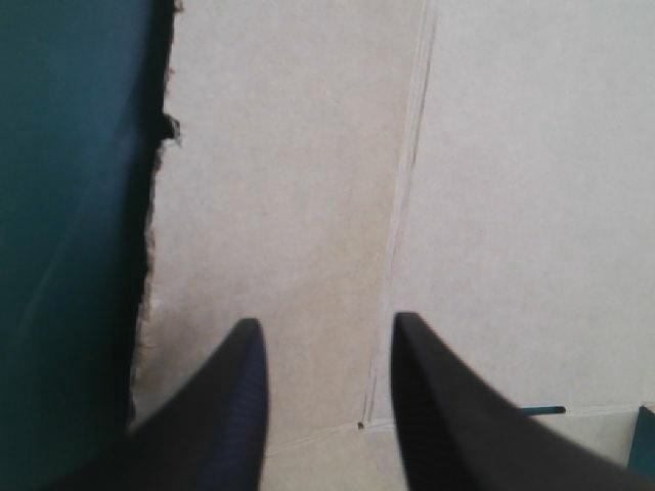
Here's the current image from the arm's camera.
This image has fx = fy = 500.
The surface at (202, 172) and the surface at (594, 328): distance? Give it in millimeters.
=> Approximately 222 mm.
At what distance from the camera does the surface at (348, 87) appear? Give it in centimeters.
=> It's roughly 17.5 cm from the lens.
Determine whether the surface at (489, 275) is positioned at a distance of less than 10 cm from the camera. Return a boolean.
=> False
